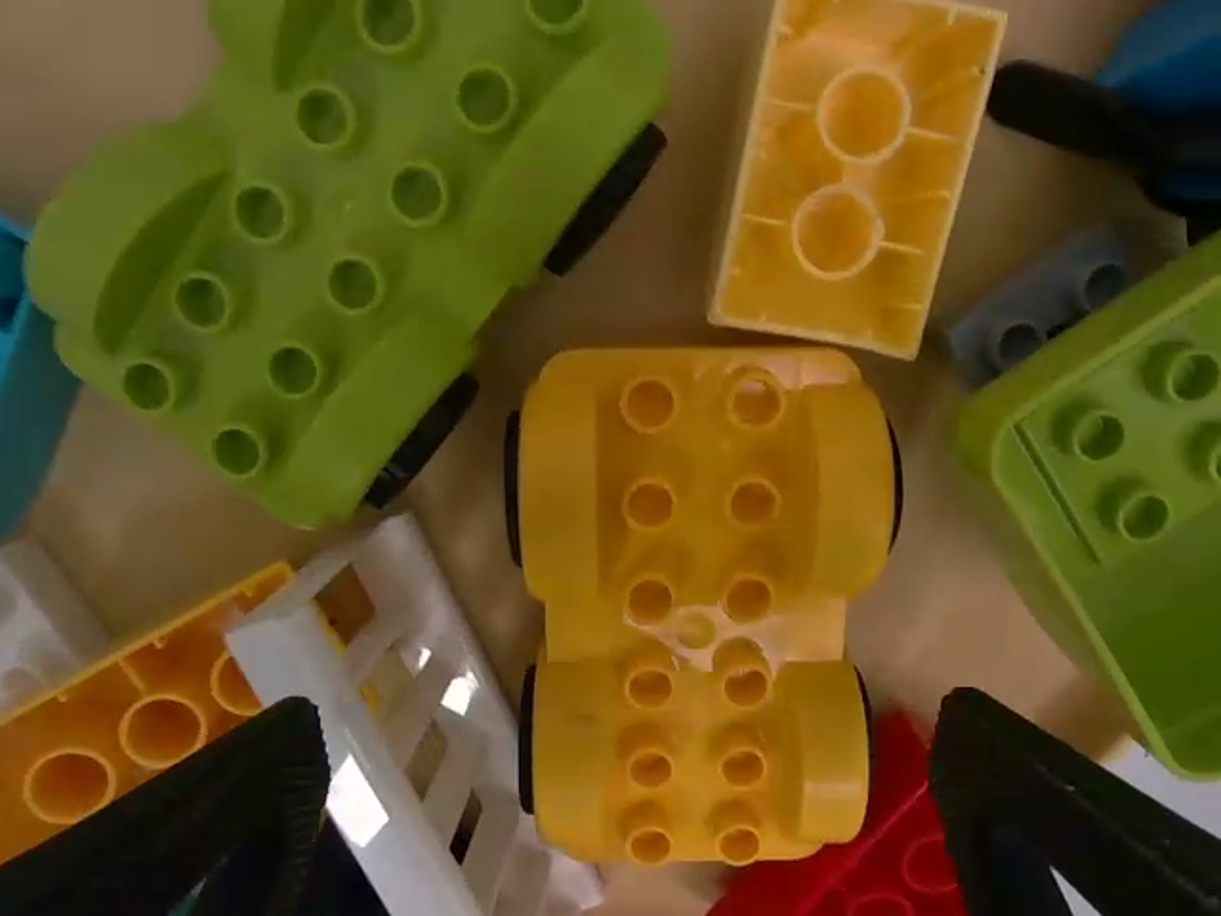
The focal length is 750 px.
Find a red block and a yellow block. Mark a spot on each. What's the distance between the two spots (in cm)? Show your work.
Red block: at (880, 850), depth: about 13.9 cm
Yellow block: at (859, 172), depth: about 11.2 cm
Difference in the image plane: about 11.7 cm
Depth difference = 13.9 - 11.2 = 2.7 cm
Straight-line distance = sqrt(difference in the image plane^2 + depth difference^2) = sqrt(11.7^2 + 2.7^2) = 12.0 cm
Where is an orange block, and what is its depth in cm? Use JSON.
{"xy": [144, 735], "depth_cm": 12.6}
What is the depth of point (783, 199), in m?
0.11
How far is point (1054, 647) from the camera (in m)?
0.15
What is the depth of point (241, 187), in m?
0.11
